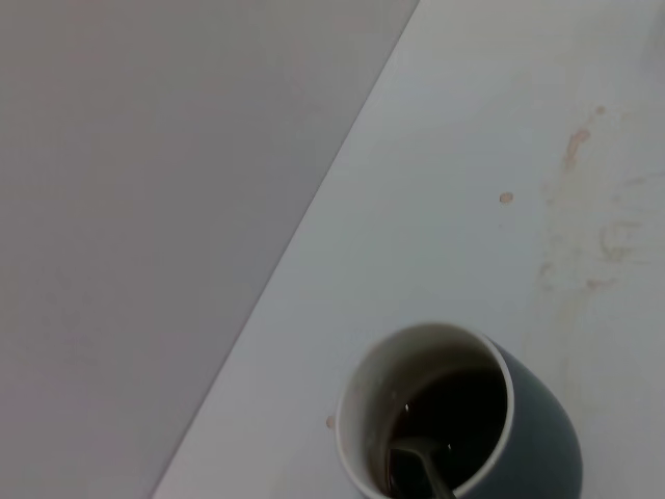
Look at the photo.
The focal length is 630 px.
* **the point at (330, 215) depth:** 19.6 inches
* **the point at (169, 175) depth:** 16.7 inches
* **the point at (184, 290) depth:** 17.5 inches
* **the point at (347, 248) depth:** 18.3 inches
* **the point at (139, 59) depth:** 15.6 inches
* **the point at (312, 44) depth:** 19.9 inches
